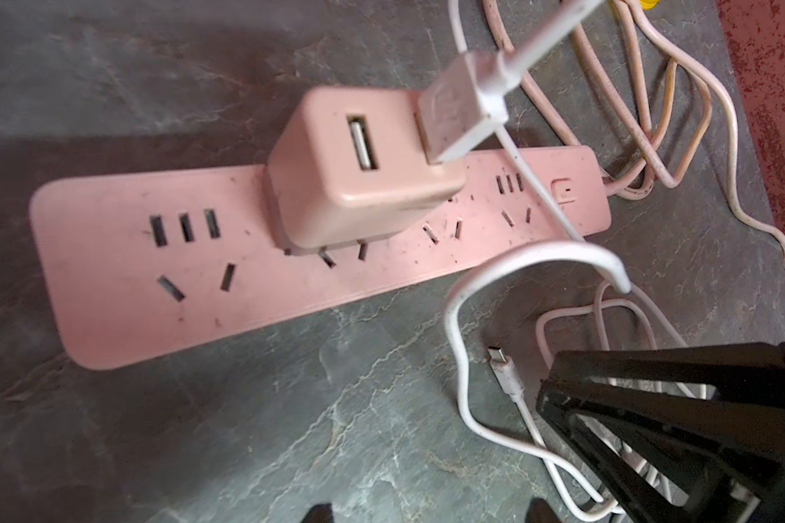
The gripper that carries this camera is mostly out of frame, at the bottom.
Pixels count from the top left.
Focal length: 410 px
How big is the sideways gap from the hand to the pink charger at (355, 180), and which way (centimeters)?
=> left by 1.6 cm
How big is the sideways gap from the hand to the pink power strip at (203, 281), and which way (centimeters)?
=> left by 6.0 cm
What distance along the pointing axis separates the jaws from the pink charger at (355, 180) (centimeters)?
=> about 2.7 cm
